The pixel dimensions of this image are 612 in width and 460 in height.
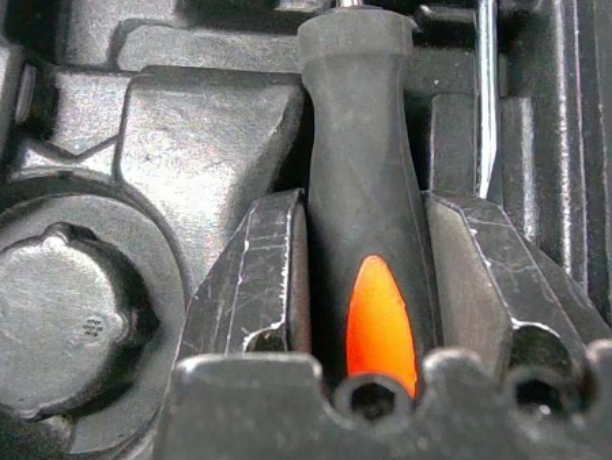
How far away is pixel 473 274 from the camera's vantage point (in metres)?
0.072

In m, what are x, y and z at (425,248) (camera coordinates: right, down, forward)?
(0.019, 0.003, 0.088)

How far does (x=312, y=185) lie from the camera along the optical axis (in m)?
0.091

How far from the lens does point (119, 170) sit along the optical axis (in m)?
0.096

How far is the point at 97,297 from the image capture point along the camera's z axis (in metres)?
0.090

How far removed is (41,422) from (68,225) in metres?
0.034

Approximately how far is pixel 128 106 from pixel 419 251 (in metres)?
0.059

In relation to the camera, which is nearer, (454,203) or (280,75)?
(454,203)

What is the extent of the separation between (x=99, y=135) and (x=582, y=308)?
0.087 meters

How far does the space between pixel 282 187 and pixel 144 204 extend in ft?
0.081

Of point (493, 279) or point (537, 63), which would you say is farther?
point (537, 63)

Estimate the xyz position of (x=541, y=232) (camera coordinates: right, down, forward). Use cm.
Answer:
(4.6, 0.0, 10.4)

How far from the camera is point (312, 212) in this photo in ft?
0.295

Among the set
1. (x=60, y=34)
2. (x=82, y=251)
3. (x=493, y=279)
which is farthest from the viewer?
(x=60, y=34)

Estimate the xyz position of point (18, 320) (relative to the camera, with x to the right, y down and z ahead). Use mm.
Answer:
(-46, 14, 89)

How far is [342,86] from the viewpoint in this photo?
0.293 ft

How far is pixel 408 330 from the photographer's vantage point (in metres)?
0.081

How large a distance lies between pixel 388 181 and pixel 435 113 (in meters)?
0.032

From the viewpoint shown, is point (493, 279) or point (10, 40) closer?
point (493, 279)

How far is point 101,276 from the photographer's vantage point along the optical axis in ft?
0.300

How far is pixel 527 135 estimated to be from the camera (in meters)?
0.108

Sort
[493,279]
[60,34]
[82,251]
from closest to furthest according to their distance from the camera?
[493,279], [82,251], [60,34]

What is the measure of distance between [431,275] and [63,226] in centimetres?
6.3
